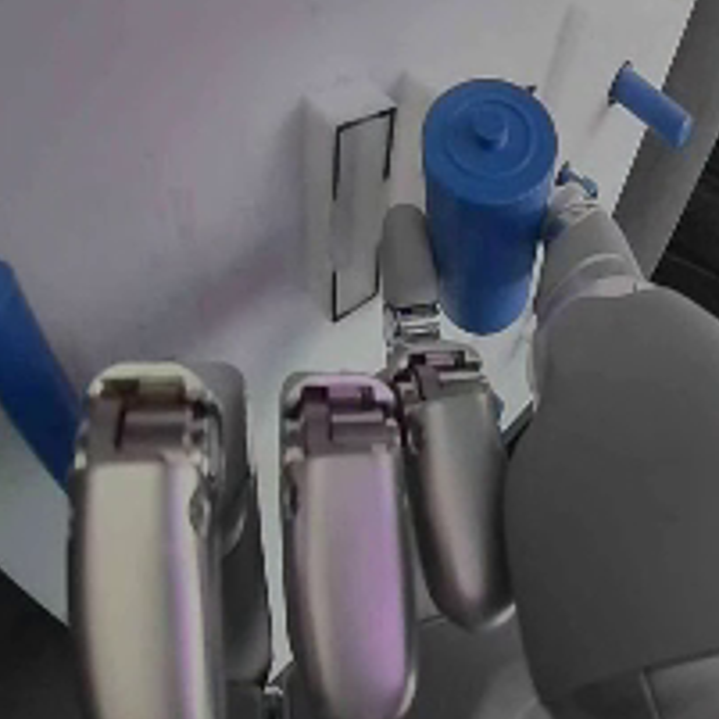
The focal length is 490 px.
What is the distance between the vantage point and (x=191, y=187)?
0.11 m

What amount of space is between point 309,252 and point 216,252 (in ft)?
0.10

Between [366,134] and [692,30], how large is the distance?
0.992 feet

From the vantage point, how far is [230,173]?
4.35 inches

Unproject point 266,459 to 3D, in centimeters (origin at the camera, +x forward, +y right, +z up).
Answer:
(18.3, -3.5, -3.0)

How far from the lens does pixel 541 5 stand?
14.0cm

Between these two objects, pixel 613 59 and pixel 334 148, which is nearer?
pixel 334 148

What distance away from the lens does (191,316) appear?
126 mm

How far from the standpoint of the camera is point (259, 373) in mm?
157

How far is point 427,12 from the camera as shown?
11.6 cm

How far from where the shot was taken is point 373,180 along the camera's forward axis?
0.12 meters

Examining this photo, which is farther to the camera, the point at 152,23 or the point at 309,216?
the point at 309,216

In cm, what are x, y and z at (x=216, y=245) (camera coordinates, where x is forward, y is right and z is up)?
(11.9, -3.6, 2.2)

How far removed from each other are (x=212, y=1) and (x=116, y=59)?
0.02 meters

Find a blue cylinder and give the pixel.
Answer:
(484, 194)

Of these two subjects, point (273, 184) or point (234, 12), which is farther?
point (273, 184)

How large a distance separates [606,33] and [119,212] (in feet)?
0.63

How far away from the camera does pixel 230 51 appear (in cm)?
9.3
